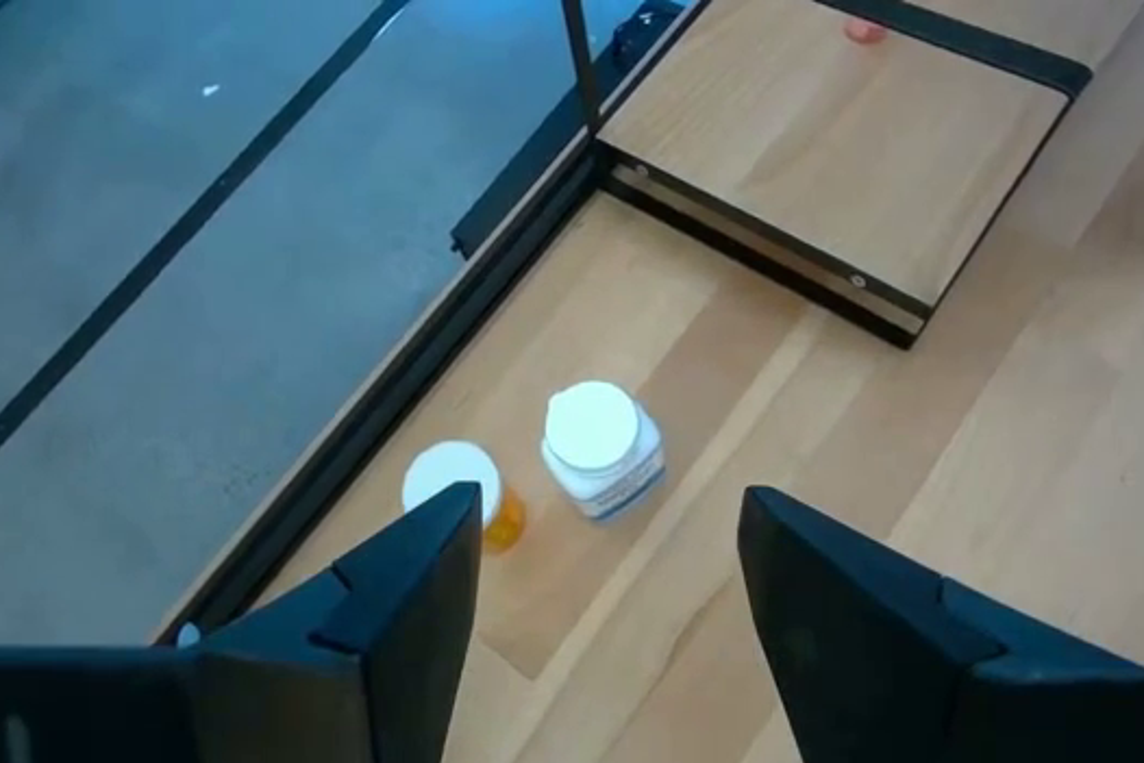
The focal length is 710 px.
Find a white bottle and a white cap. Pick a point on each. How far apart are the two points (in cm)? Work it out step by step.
White bottle: at (603, 448), depth ≈ 28.9 cm
White cap: at (453, 464), depth ≈ 31.5 cm
Difference in the image plane ≈ 6.6 cm
Depth difference = 31.5 − 28.9 = 2.6 cm
Total distance = √(difference in the image plane² + depth difference²) = √(6.6² + 2.6²) = 7.1 cm
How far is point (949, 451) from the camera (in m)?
0.339
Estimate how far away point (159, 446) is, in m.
1.435
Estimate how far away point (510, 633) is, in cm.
35.0
